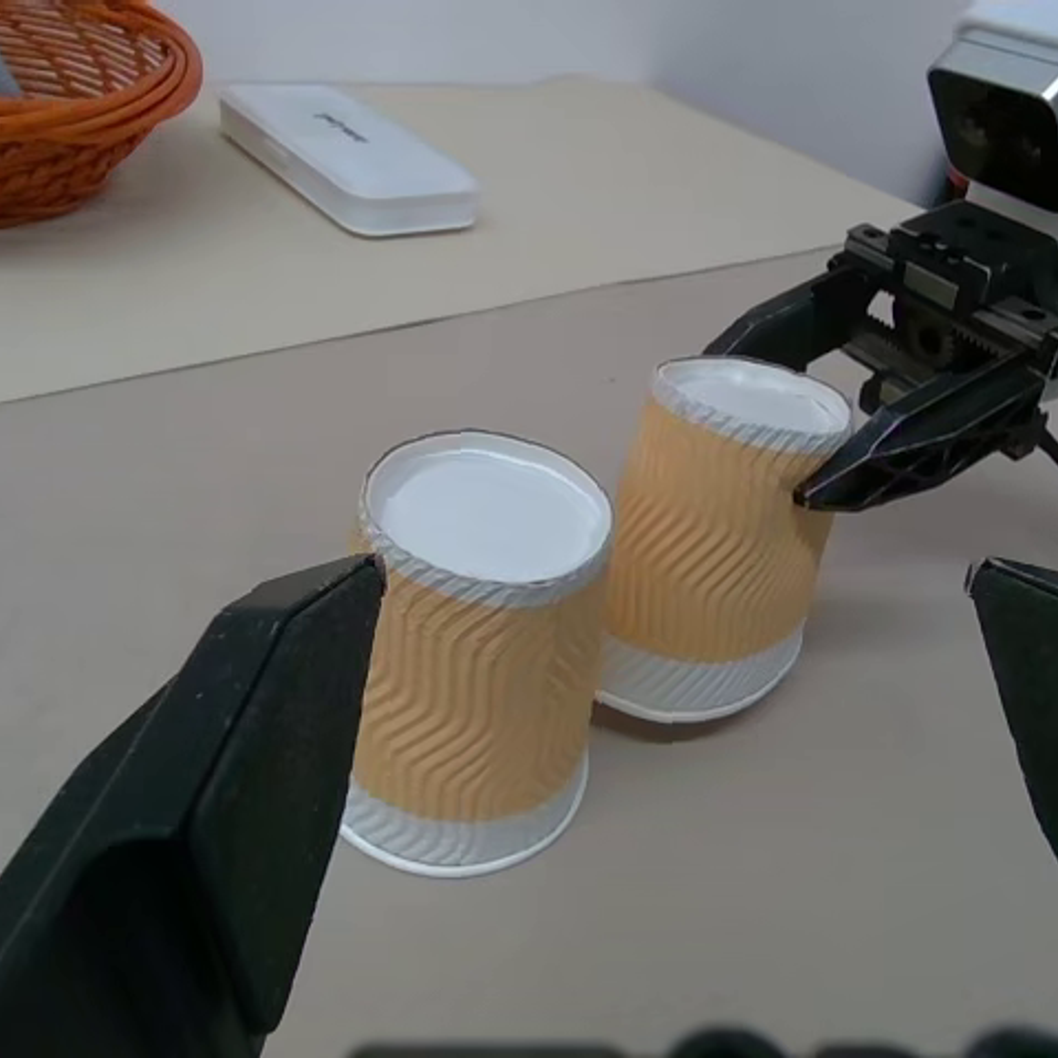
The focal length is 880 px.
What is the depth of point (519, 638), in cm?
17.9
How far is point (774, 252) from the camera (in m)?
0.60
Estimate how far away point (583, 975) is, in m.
0.19
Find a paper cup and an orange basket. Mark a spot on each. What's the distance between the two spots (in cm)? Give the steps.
Paper cup: pixel (486, 530), depth ≈ 18.0 cm
Orange basket: pixel (104, 67), depth ≈ 50.4 cm
Offset across the image ≈ 37.5 cm
Depth offset = 50.4 - 18.0 = 32.4 cm
Distance = sqrt(offset across the image^2 + depth offset^2) = sqrt(37.5^2 + 32.4^2) = 49.6 cm
